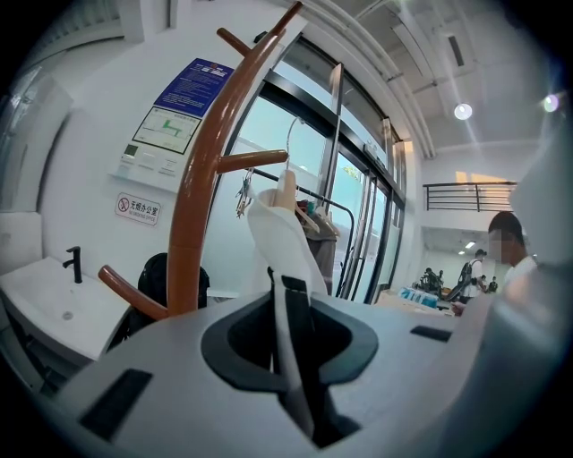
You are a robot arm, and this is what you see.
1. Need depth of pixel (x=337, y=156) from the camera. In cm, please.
143.1 centimeters
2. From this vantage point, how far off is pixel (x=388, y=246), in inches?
93.2 inches
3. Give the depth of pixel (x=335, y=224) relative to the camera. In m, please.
1.497 meters
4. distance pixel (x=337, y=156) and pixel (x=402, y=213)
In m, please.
2.723 meters
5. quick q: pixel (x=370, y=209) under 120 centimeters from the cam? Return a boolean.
False
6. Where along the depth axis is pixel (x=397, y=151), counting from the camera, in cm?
281.2 centimeters
